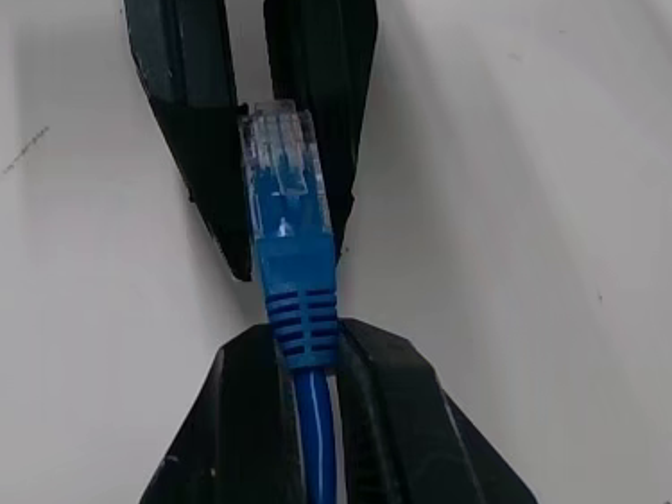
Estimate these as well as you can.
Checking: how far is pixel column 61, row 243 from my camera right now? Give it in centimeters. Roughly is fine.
15 centimeters

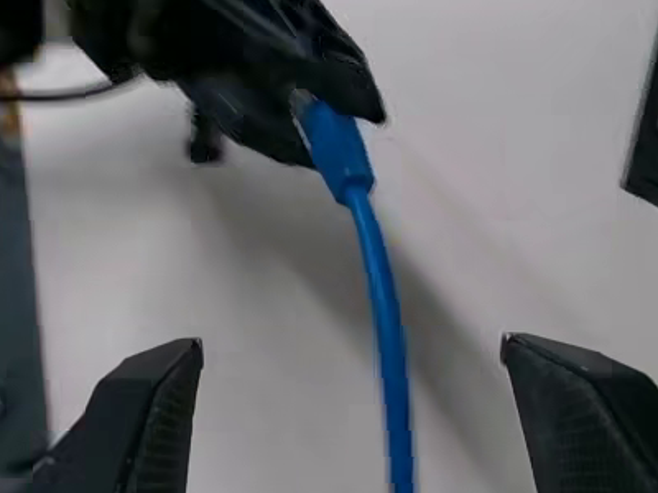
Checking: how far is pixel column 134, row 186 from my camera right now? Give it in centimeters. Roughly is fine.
32 centimeters

